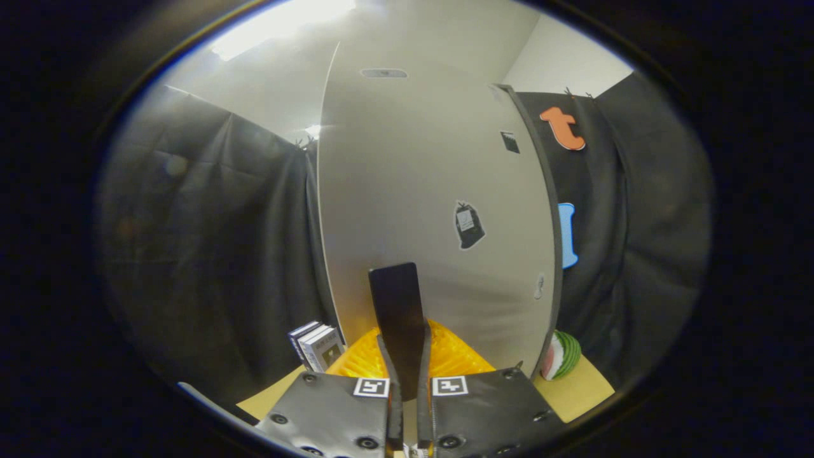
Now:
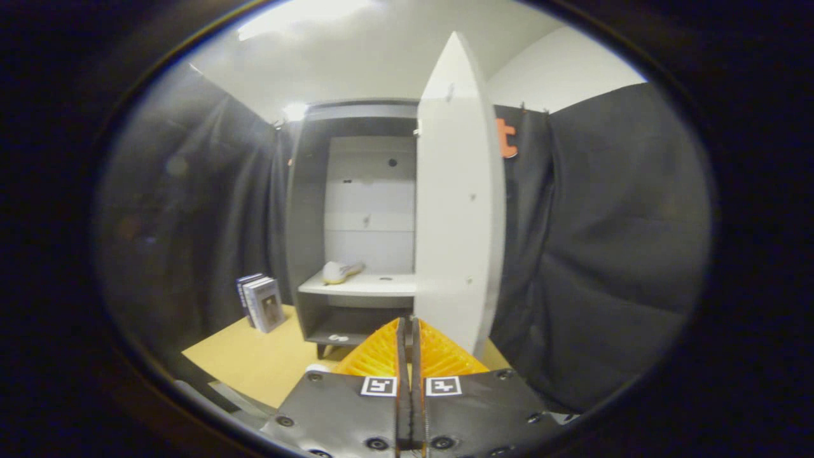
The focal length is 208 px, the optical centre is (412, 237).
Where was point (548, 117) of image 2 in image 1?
[595, 102]
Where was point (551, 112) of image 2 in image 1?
[594, 96]
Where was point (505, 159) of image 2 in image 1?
[569, 151]
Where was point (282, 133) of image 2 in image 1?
[309, 154]
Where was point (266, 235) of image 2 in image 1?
[316, 272]
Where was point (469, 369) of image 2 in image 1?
on the gripper
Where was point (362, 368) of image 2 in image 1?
on the gripper
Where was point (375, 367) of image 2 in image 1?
on the gripper
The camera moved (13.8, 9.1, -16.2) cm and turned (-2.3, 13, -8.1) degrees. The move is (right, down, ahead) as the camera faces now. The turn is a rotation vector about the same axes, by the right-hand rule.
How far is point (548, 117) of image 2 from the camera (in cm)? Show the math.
Same point in image 1: (595, 102)
Lens distortion: too large to triangulate
Estimated depth: about 86.4 cm
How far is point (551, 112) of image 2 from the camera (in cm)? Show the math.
Same point in image 1: (594, 96)
Lens distortion: too large to triangulate
Estimated depth: about 86.3 cm
